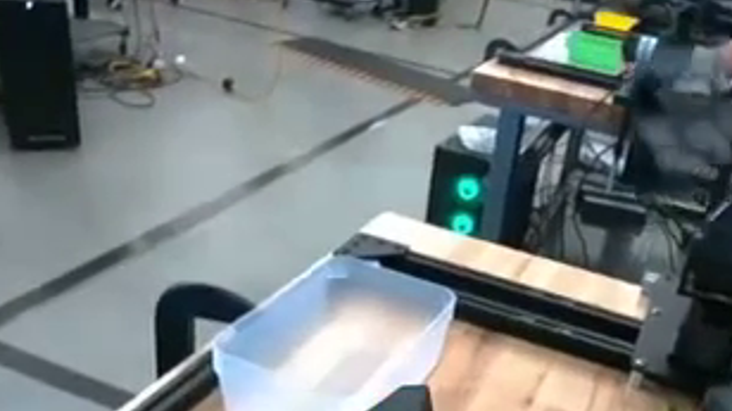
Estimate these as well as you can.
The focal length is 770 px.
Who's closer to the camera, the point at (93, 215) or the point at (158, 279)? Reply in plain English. Of the point at (93, 215) and the point at (158, 279), nearest the camera position is the point at (158, 279).
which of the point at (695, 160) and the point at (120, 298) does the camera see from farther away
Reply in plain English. Seen from the camera, of the point at (695, 160) and the point at (120, 298) the further one is the point at (120, 298).
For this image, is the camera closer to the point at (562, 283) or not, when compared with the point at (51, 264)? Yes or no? yes
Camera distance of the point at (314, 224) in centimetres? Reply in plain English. The picture puts the point at (314, 224) at a depth of 302 cm.
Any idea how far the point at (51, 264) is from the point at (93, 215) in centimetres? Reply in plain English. Between the point at (51, 264) and the point at (93, 215), the distance is 38 cm.
